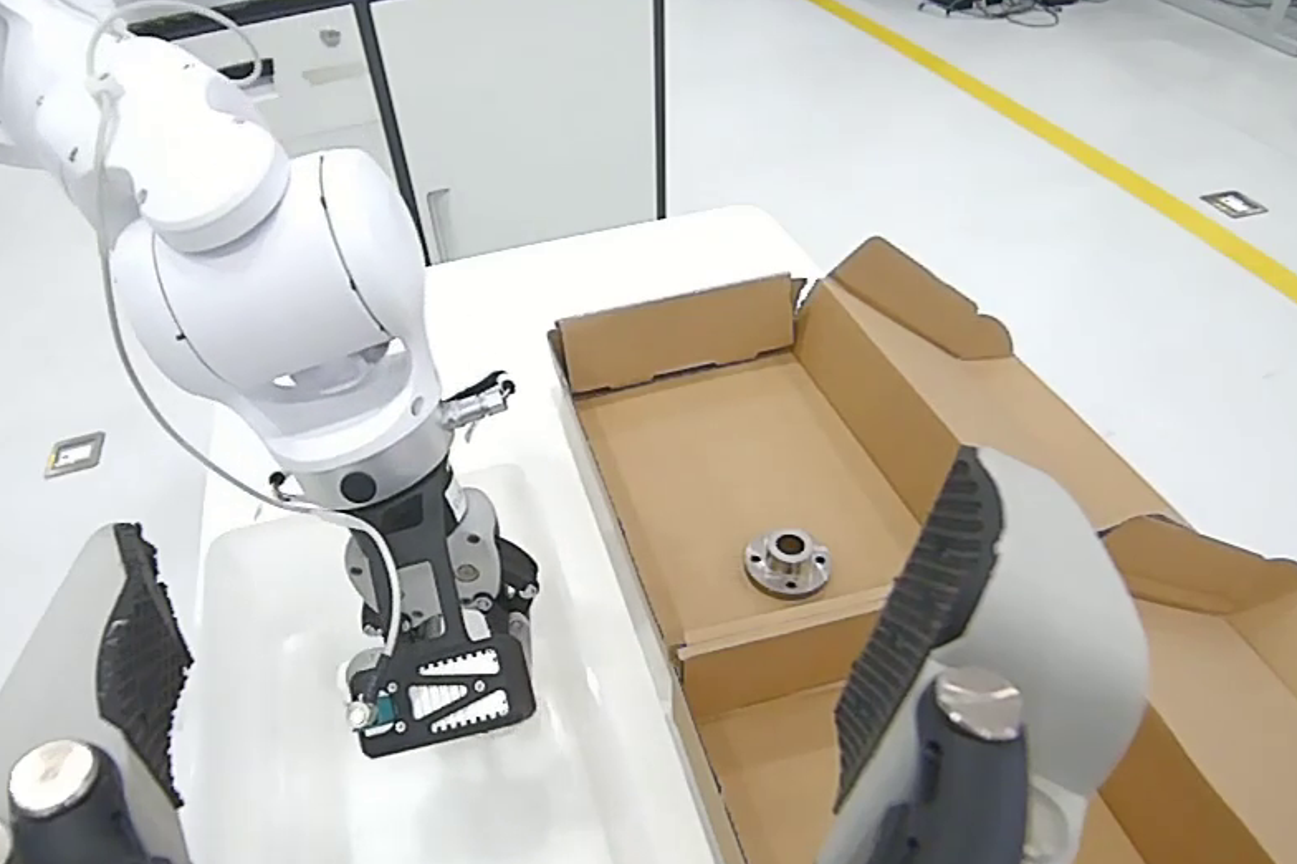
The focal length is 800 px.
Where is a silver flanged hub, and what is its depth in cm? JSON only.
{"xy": [788, 565], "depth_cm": 51.7}
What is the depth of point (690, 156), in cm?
248.1
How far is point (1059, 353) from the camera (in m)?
1.68
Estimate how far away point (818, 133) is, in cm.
247.1
